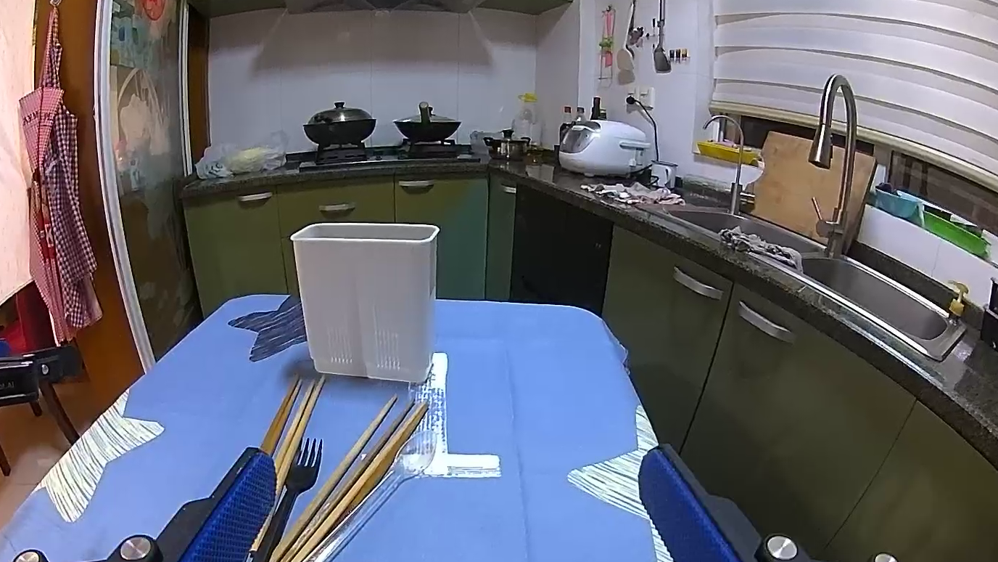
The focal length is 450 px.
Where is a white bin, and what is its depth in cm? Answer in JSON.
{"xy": [365, 276], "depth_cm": 42.3}
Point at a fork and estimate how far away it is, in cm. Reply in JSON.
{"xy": [304, 473], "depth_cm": 35.2}
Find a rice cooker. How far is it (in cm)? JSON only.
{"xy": [594, 148], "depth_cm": 143.5}
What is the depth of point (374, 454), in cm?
37.7
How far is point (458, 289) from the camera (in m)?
2.032
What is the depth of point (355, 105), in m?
2.005
